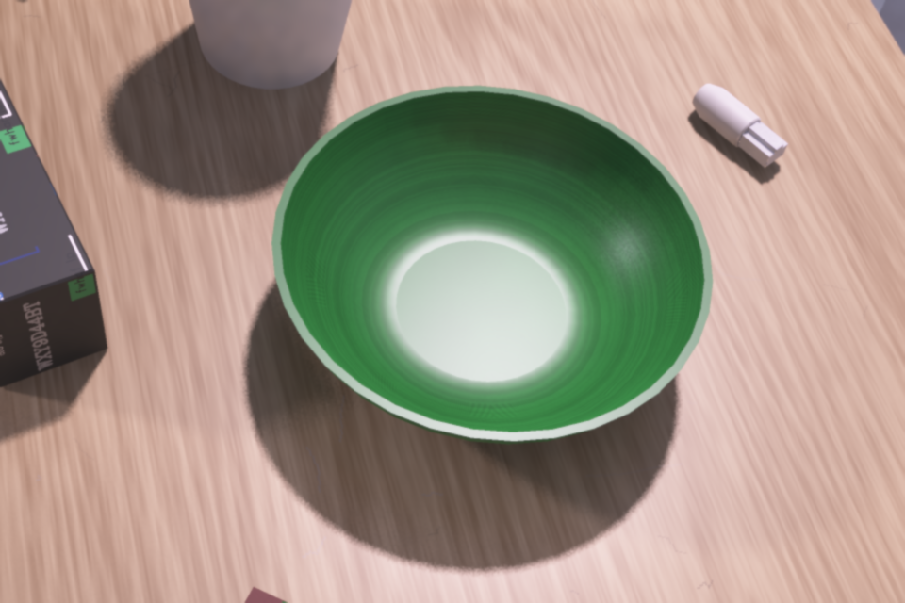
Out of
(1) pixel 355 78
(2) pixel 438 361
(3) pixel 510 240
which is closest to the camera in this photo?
(2) pixel 438 361

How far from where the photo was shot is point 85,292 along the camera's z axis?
45.8 centimetres

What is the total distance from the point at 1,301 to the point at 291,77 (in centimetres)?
17.1

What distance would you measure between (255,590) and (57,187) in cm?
18.9

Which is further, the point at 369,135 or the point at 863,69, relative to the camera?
the point at 863,69

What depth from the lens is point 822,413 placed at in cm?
50.7

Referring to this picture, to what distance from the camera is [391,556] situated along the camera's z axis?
1.498ft

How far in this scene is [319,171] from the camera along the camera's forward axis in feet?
1.645

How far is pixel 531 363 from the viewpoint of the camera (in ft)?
1.643

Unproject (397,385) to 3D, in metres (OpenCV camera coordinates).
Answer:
(-0.019, 0.029, 0.483)

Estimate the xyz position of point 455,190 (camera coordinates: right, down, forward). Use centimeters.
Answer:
(0.1, -4.2, 53.5)

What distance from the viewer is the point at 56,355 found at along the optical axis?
477 millimetres

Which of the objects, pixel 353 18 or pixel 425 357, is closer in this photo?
pixel 425 357

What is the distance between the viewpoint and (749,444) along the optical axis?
0.496 metres

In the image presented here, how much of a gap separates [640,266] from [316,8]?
0.511 feet

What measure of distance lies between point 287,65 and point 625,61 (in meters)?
0.145

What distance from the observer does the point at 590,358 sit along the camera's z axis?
50.2 centimetres

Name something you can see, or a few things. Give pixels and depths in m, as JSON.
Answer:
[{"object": "bowl", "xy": [492, 264], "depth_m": 0.525}]
